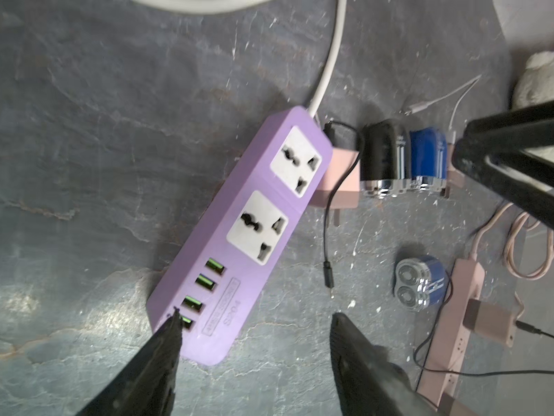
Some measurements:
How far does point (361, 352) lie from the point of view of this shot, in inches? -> 3.1in
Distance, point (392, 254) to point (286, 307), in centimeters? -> 15.9cm
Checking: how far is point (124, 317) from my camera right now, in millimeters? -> 130mm
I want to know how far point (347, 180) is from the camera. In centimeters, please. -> 19.5cm
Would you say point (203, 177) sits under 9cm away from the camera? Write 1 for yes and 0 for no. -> 0
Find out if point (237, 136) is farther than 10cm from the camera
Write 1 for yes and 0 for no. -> 1
